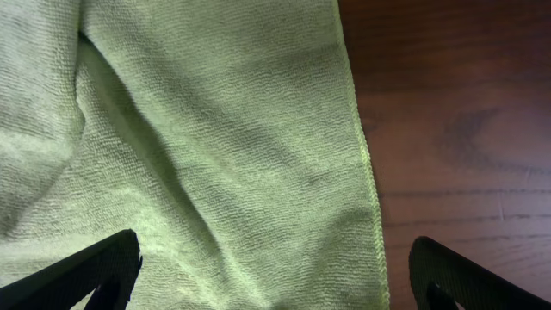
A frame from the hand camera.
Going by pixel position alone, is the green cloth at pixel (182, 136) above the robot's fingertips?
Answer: Yes.
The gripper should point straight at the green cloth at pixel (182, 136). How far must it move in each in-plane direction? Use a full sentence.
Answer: Depth aside, aligning with the green cloth needs a move of 55 mm to the left and 10 mm up.
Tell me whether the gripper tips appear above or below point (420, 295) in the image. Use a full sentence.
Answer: The gripper tips appear above point (420, 295) in the image.
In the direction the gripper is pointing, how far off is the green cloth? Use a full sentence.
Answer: Projected onto the approach axis, the distance from the fingertips to the green cloth comes to 87 mm.
